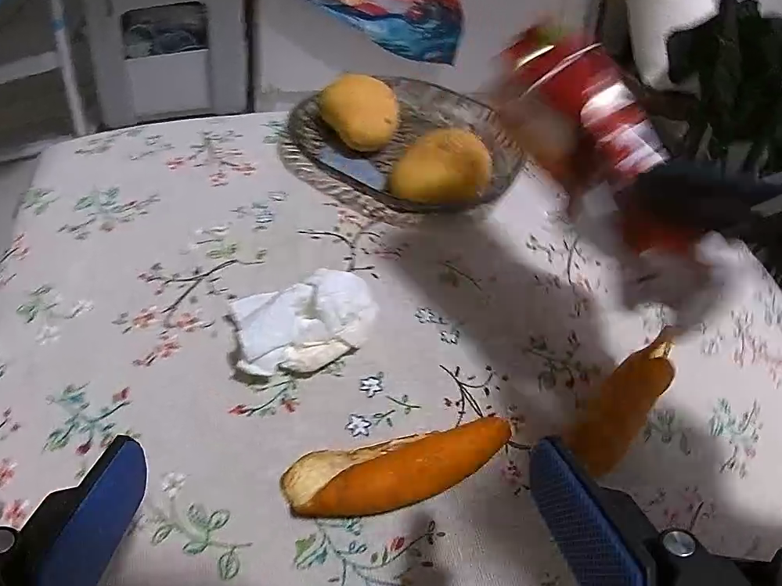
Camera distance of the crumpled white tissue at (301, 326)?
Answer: About 187 mm.
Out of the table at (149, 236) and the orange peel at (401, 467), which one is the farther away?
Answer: The table.
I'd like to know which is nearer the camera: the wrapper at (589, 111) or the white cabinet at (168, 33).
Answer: The wrapper.
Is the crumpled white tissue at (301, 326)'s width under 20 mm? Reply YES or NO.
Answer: NO.
